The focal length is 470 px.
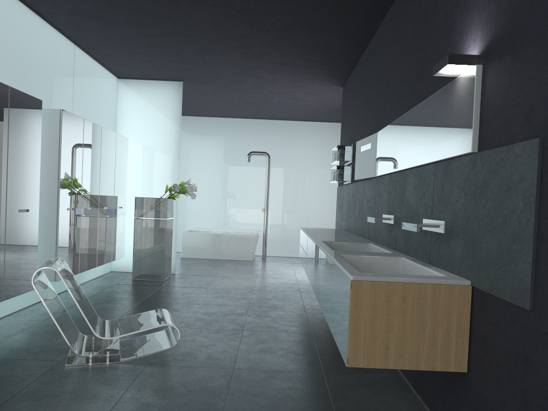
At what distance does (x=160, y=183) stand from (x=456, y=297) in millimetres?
7317

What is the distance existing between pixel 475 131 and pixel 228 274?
725cm

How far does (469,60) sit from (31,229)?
4818 millimetres

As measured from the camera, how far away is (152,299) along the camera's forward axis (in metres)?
6.95

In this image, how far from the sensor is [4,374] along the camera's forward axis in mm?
3886

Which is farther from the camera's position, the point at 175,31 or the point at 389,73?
the point at 175,31

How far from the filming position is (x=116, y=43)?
7.14 m

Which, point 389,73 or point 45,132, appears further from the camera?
point 45,132

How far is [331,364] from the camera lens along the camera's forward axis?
4.48m

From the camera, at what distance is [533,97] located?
2.29m

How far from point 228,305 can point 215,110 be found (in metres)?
6.71

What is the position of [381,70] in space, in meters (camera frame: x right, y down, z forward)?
(1.31, -1.77, 5.78)

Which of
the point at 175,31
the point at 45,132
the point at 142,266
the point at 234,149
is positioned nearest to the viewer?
the point at 45,132

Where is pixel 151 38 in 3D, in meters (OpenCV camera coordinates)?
(-1.77, -2.56, 6.86)

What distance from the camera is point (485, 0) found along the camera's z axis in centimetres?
288

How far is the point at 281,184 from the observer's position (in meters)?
13.1

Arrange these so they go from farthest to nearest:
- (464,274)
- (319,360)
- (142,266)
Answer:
(142,266) > (319,360) > (464,274)

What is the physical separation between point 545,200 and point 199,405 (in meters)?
2.64

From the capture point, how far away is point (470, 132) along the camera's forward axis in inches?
115

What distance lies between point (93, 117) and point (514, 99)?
717cm

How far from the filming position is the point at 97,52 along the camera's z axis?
7.65 metres

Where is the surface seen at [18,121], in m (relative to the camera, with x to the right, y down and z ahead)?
(-2.71, -1.01, 5.04)

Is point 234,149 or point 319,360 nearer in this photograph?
point 319,360
